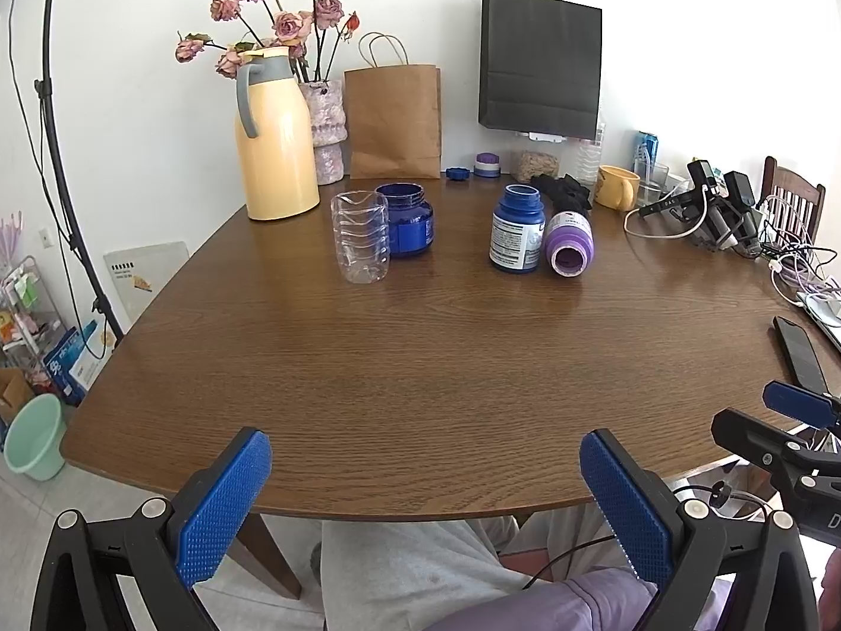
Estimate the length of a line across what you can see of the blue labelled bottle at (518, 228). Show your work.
Actual span ≈ 6.2 cm
Opposite edges: (491, 224), (543, 232)
Apparent span = √((543 - 491)² + (232 - 224)²) = 53 px
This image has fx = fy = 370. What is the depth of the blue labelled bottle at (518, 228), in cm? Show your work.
Distance from the camera = focal length × actual span / apparent span = 370 × 6.2 / 53 = 43.3 cm
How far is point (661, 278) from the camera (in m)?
0.44
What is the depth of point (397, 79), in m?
0.66
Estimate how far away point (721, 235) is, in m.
0.53
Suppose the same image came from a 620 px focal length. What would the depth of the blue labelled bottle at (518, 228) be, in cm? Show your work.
Distance from the camera = focal length × actual span / apparent span = 620 × 6.2 / 53 = 72.5 cm
